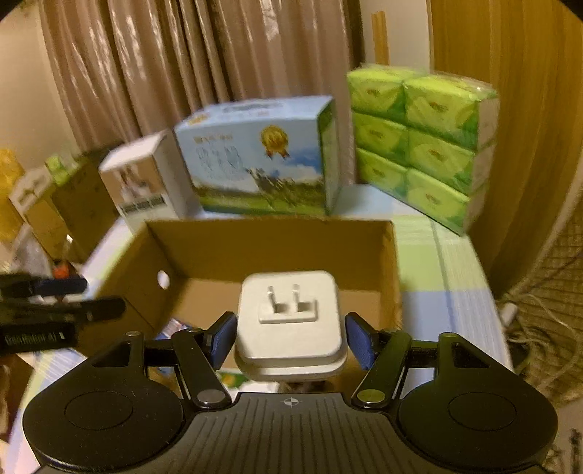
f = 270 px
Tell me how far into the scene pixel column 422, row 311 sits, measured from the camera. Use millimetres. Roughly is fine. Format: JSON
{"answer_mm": 332}
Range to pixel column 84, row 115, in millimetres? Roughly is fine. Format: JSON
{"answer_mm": 1239}
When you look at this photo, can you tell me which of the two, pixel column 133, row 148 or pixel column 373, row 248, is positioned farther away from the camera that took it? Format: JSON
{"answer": "pixel column 133, row 148"}
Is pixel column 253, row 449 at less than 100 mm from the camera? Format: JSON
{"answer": true}
